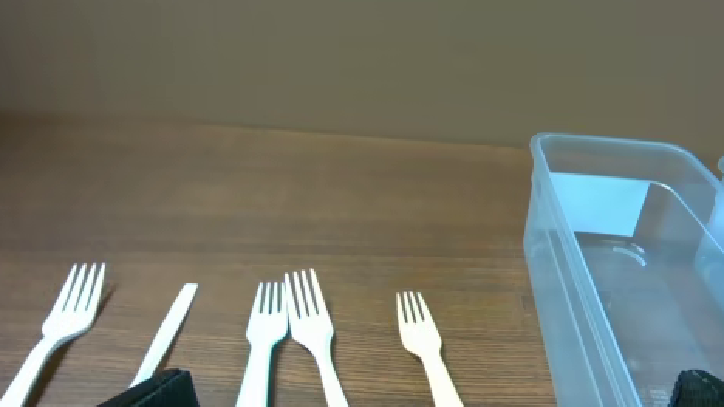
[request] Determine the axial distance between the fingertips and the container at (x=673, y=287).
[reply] Approximately 274 millimeters.
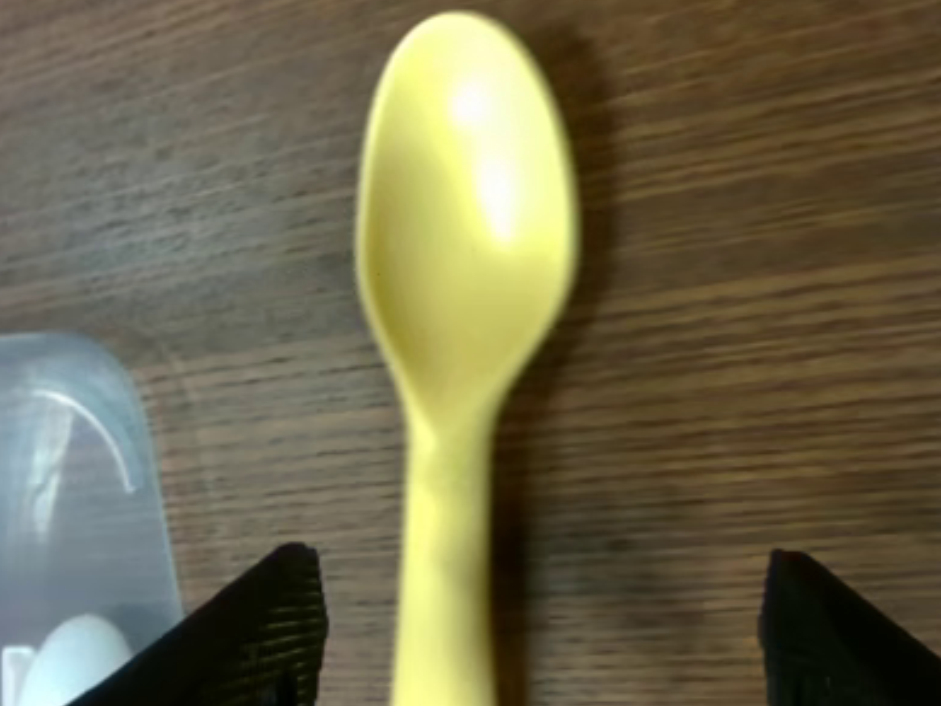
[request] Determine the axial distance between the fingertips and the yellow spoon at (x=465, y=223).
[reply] Approximately 32 millimeters.
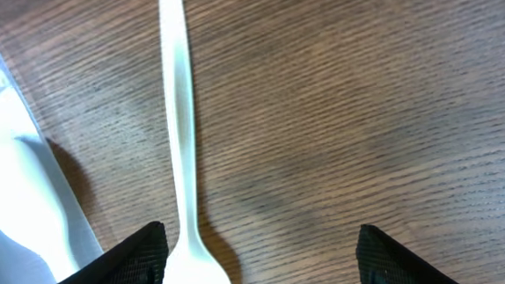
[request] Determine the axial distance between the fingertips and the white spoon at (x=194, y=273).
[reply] Approximately 19 millimeters.
